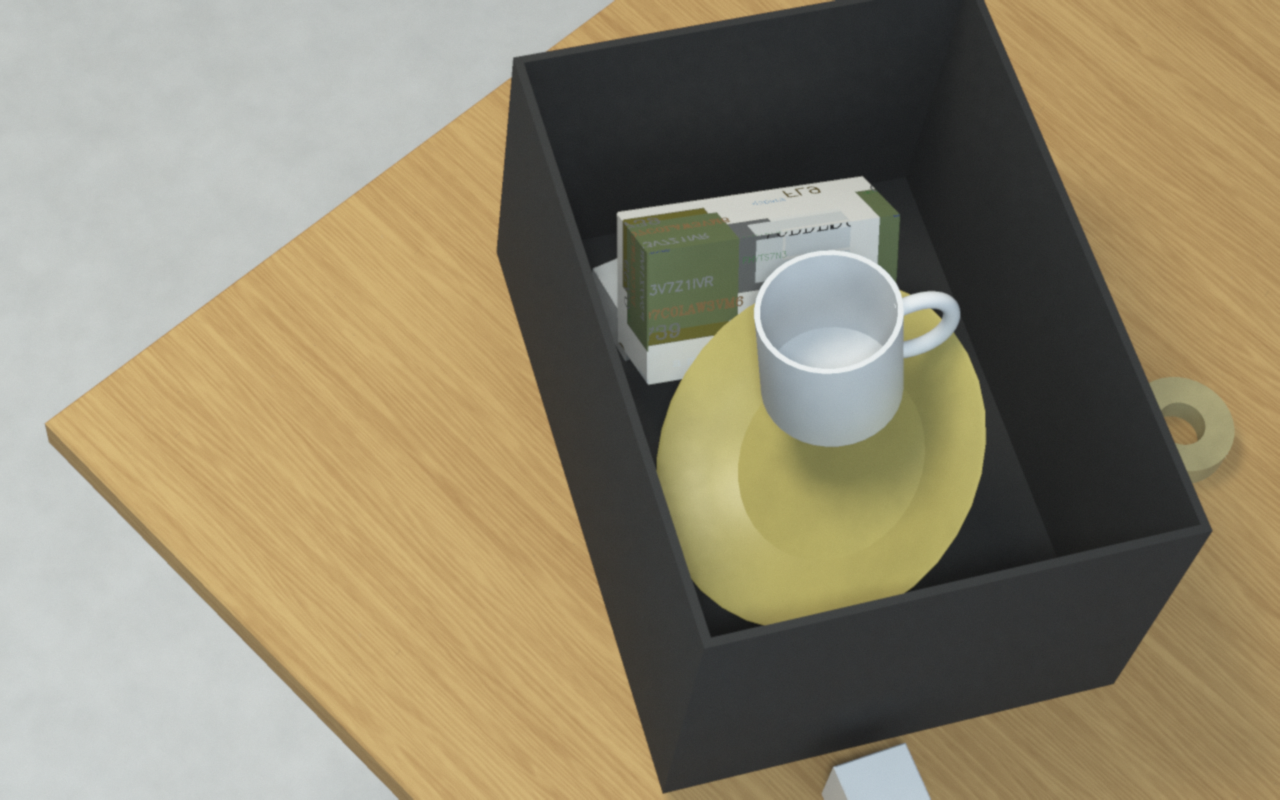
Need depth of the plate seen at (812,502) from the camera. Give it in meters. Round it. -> 1.6 meters
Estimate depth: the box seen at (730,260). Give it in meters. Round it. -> 1.6 meters
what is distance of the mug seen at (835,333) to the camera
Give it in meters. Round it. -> 1.6 meters
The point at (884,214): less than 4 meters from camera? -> yes
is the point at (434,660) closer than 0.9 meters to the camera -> no
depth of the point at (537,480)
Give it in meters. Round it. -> 1.7 meters
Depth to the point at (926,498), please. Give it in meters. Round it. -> 1.6 meters
